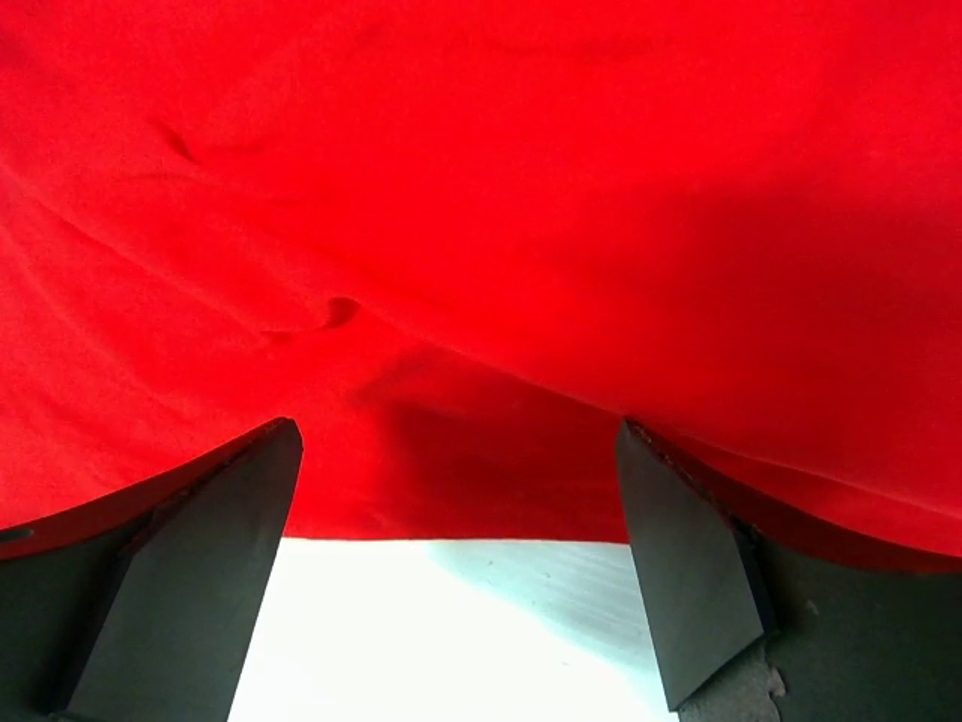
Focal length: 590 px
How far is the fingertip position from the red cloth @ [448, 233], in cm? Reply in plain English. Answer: I'd put it at 5.2 cm.
